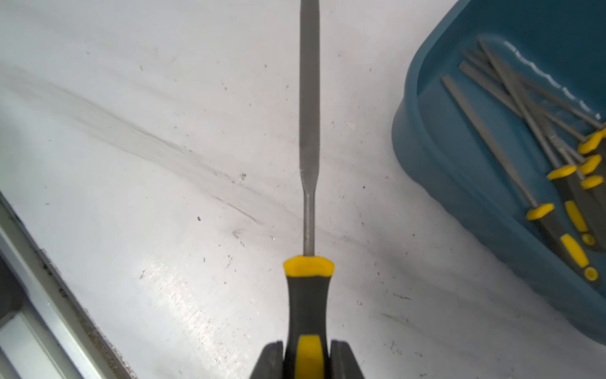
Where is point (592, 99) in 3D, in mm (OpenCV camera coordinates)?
(231, -67, 222)

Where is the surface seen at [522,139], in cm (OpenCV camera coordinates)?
(17.6, -3.7, 22.4)

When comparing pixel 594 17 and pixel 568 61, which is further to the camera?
pixel 568 61

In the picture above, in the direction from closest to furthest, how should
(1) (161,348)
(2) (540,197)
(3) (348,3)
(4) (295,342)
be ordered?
(4) (295,342), (1) (161,348), (2) (540,197), (3) (348,3)

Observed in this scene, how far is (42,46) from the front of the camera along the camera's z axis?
233mm

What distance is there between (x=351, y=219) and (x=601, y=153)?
19.7cm

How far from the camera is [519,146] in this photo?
22.3cm

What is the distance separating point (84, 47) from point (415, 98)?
256 mm

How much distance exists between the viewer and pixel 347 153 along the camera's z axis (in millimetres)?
220

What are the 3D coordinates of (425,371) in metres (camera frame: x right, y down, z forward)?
(0.084, 0.116, 0.190)

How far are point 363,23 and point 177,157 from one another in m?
0.183

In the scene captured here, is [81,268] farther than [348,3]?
No

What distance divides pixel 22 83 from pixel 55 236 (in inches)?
4.63

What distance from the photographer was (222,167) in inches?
8.51

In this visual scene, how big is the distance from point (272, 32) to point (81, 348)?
10.12 inches

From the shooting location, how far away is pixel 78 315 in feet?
0.645

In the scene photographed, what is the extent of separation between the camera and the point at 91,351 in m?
0.191

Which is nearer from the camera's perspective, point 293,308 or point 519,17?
point 293,308

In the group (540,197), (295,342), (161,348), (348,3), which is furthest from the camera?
(348,3)

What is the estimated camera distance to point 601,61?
0.678 ft

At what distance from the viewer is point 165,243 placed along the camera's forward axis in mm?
205

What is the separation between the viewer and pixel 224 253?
0.204 metres

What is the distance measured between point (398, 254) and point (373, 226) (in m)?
0.026
